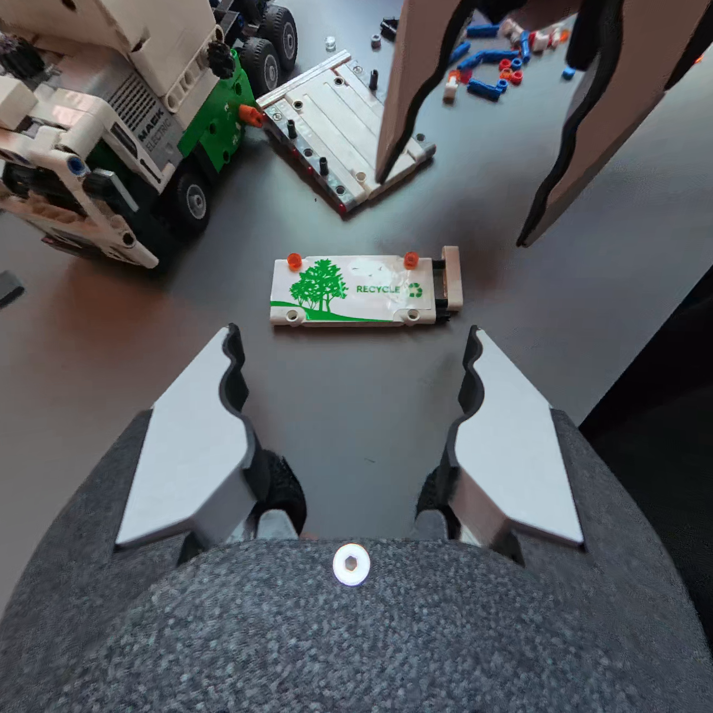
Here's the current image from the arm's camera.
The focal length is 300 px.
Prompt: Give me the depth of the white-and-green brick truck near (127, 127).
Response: About 13 centimetres.

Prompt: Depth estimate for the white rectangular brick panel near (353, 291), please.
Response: About 16 centimetres.

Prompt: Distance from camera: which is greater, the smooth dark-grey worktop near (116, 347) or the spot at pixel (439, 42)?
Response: The smooth dark-grey worktop near (116, 347).

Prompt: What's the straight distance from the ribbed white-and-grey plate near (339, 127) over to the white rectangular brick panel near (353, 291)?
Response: About 11 centimetres.

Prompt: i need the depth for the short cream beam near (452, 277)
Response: About 16 centimetres.

